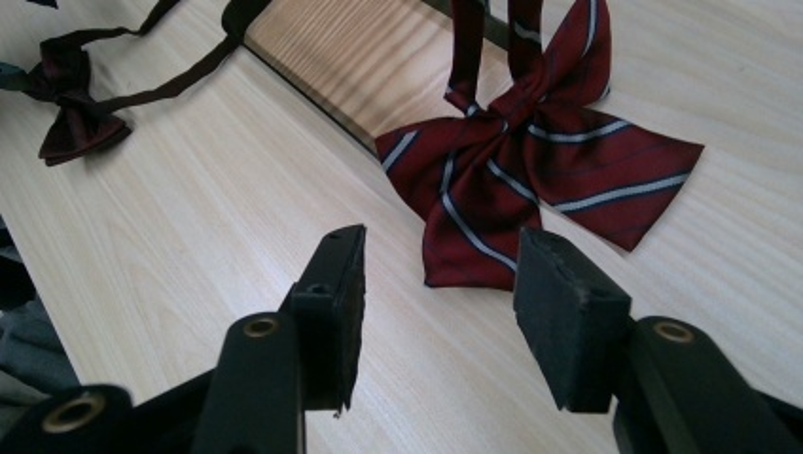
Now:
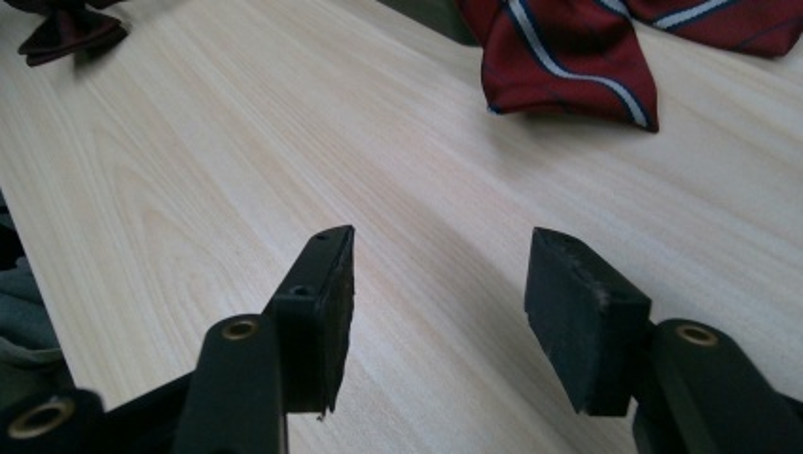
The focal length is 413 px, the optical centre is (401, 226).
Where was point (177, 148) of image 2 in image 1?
[183, 255]
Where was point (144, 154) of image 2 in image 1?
[155, 256]
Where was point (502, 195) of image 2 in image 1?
[437, 333]
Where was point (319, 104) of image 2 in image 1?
[300, 233]
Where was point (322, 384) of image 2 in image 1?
on the gripper
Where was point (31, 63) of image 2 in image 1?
[49, 163]
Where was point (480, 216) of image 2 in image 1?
[420, 348]
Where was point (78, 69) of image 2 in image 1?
[89, 162]
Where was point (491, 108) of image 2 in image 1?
[427, 284]
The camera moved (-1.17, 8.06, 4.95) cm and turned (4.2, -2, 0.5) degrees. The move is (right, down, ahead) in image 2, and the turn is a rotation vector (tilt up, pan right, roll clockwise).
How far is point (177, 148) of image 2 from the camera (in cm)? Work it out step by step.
In image 1: (183, 255)
Lens distortion: small
Corrected for the turn = (183, 255) rotated by (-4.2, 2, -0.5) degrees = (200, 287)
Parallax in y = 287 - 148 = 139 px
Pixels from centre = 287 - 226 = 61 px
Depth = (focal length * move down - pixels from centre * move ahead) / parallax = (413 * 8.06 - 61 * 4.95) / 139 = (3328.78 - 301.95) / 139 = 3026.83 / 139 = 21.8 cm
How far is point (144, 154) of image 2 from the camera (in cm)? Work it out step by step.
In image 1: (155, 256)
Lens distortion: small
Corrected for the turn = (155, 256) rotated by (-4.2, 2, -0.5) degrees = (173, 288)
Parallax in y = 288 - 154 = 134 px
Pixels from centre = 288 - 226 = 62 px
Depth = (focal length * move down - pixels from centre * move ahead) / parallax = (413 * 8.06 - 62 * 4.95) / 134 = (3328.78 - 306.9) / 134 = 3021.88 / 134 = 22.6 cm
